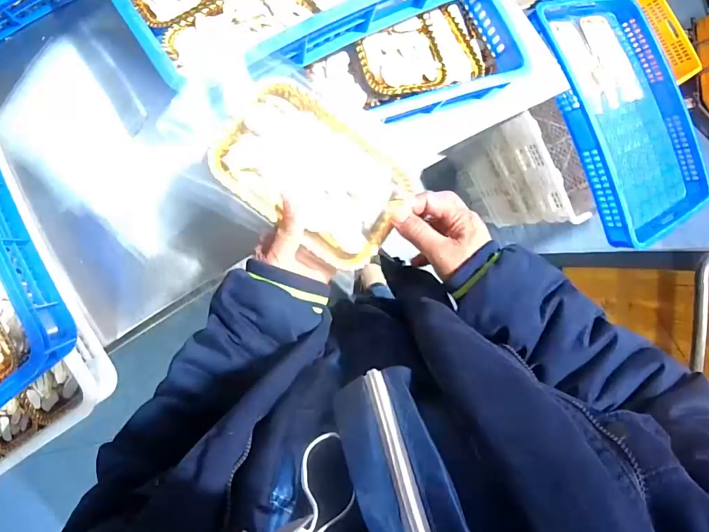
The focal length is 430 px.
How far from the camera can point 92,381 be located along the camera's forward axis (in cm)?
49.0

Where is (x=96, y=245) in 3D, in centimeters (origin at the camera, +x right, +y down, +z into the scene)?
(-37.6, -3.7, 55.4)

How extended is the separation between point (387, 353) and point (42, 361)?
14.42 inches

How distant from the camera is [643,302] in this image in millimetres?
918

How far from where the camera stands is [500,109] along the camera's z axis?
65.4 centimetres

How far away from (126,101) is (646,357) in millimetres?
698

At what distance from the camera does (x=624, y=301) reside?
3.206 ft

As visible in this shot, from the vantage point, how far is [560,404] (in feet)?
0.72

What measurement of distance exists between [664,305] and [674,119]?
0.53 metres

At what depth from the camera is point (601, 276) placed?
1027 mm

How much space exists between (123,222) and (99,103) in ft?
0.63

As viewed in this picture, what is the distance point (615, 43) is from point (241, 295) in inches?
45.23

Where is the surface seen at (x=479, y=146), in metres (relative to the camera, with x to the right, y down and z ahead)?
(0.359, -0.342, 1.166)

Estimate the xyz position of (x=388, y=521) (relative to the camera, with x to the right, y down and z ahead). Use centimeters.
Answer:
(1.7, 10.9, 16.2)

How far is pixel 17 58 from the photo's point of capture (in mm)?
514

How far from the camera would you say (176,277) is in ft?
1.91

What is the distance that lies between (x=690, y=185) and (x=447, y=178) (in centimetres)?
82.3

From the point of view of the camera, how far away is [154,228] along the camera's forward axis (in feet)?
1.85
